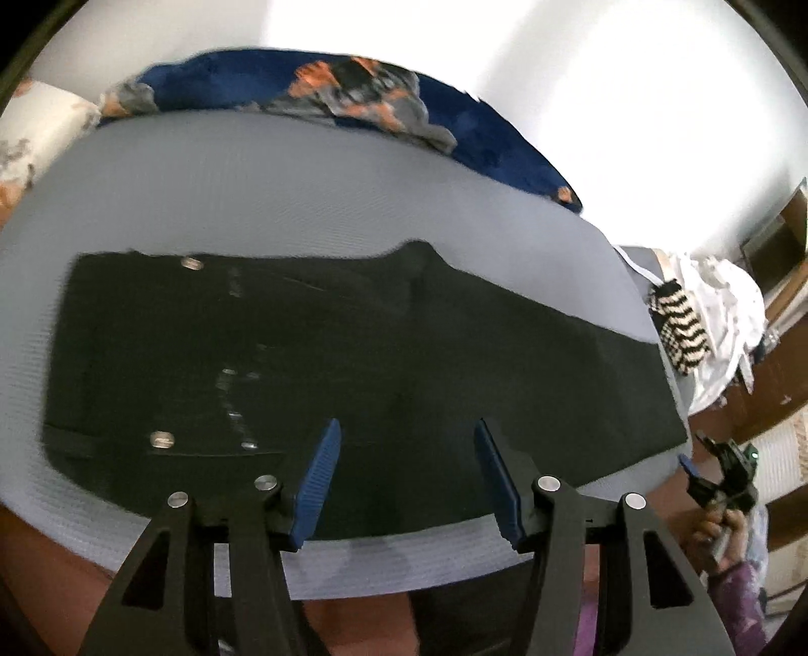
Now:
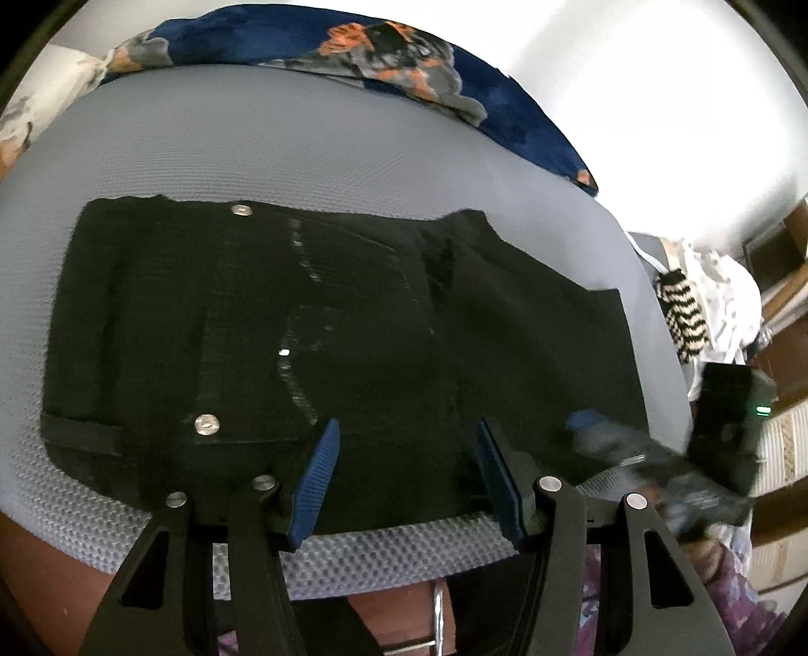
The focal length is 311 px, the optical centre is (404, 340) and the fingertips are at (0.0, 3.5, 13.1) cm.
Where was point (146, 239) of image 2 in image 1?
[119, 288]
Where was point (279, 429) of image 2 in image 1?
[221, 447]
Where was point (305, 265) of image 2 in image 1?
[245, 309]
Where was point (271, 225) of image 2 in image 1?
[215, 276]
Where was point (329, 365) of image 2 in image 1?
[266, 394]
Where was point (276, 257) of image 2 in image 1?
[219, 303]
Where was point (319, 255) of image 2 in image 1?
[258, 299]
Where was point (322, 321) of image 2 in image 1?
[258, 357]
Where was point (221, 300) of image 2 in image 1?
[176, 340]
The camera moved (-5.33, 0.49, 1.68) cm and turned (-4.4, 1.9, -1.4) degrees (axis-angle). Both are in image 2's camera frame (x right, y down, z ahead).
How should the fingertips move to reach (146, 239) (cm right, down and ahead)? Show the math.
Same point in image 1: (119, 288)
Lens distortion: too large to triangulate
Depth by eye: about 11.4 cm
Right of the camera: about -13.5 cm
Down from the camera: about -5.2 cm
Offset = (right, down, depth) - fingertips = (-13.5, -5.2, 11.4) - (0.0, 3.5, 13.1) = (-13.5, -8.7, -1.7) cm
Between the fingers? no
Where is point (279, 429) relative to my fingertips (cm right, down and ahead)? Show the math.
Same point in image 1: (221, 447)
Lens distortion: too large to triangulate
Depth by eye: about 13.3 cm
Right of the camera: about -5.9 cm
Down from the camera: about 4.2 cm
Offset = (right, down, depth) - fingertips = (-5.9, 4.2, 13.3) - (0.0, 3.5, 13.1) = (-5.9, 0.7, 0.2) cm
Between the fingers? no
